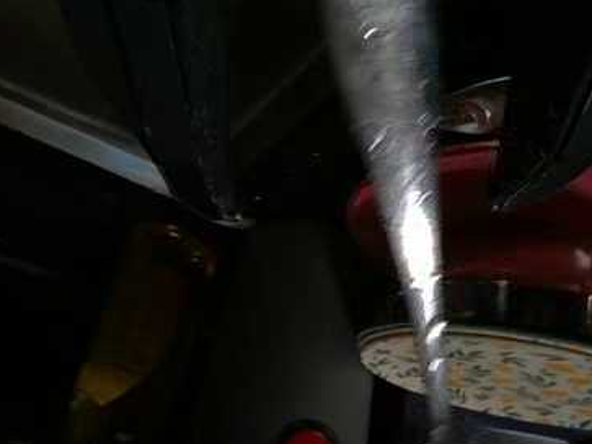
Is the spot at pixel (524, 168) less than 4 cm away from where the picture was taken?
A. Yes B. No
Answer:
B
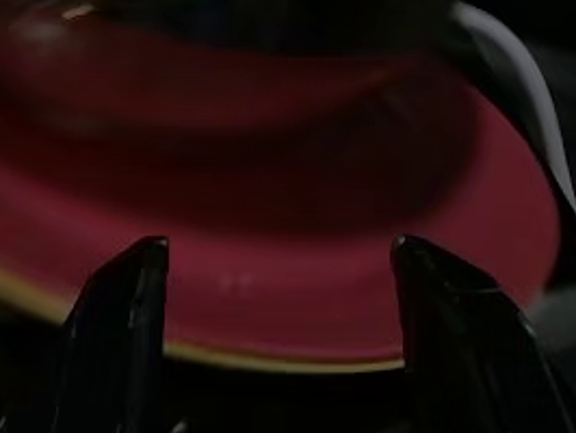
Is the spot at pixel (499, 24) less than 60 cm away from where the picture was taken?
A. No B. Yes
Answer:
B
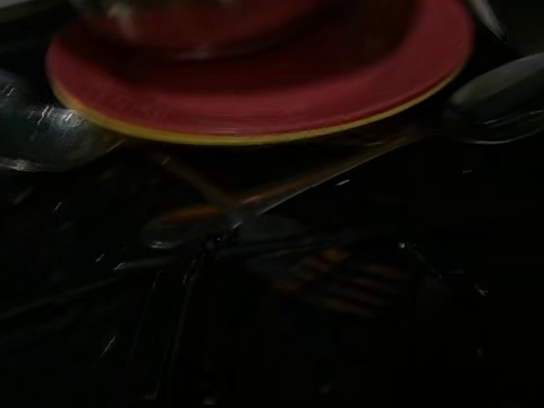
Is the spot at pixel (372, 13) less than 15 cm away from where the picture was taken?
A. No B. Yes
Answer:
A
